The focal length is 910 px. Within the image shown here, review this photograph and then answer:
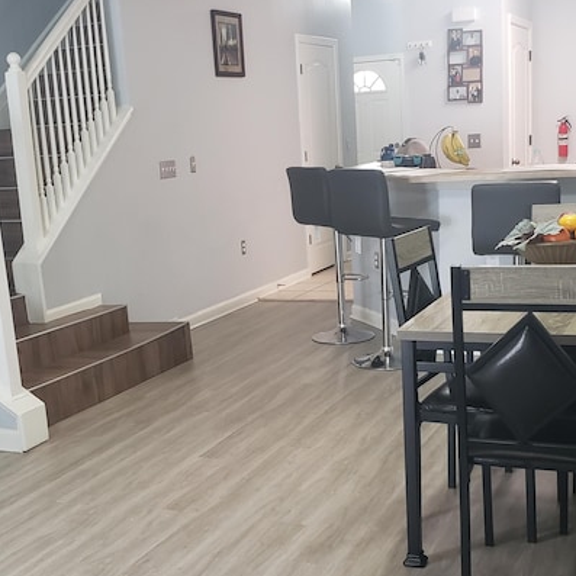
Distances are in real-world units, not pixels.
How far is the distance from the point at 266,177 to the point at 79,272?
257cm

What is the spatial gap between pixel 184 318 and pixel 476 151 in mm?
2747

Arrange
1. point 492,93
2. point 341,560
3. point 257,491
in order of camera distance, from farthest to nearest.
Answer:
point 492,93, point 257,491, point 341,560

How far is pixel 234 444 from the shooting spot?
411 centimetres

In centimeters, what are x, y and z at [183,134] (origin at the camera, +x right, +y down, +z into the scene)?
(-75, -110, 662)

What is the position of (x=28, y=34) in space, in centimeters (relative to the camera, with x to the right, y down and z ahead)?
(-188, -183, 675)

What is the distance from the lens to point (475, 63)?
7.32 m

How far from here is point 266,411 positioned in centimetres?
459

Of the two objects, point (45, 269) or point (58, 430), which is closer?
point (58, 430)

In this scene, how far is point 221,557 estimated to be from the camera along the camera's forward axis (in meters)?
2.99

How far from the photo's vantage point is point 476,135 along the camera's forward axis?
7421mm

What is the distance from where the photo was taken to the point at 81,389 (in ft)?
15.6

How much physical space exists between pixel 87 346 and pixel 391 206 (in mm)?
2072

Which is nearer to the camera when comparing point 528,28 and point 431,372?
point 431,372

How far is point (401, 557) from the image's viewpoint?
9.49ft

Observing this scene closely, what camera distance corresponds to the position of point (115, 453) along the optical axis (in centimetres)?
408

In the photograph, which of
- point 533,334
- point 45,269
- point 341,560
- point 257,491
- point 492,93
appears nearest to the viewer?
point 533,334

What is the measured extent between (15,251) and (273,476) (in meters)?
2.68

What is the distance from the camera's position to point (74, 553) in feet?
10.2

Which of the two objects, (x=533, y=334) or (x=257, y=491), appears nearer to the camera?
(x=533, y=334)

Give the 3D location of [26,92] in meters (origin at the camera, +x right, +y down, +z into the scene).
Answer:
(-1.45, -1.08, 5.14)

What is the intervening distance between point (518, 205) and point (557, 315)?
6.27 feet

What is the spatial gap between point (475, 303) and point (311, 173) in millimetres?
3292
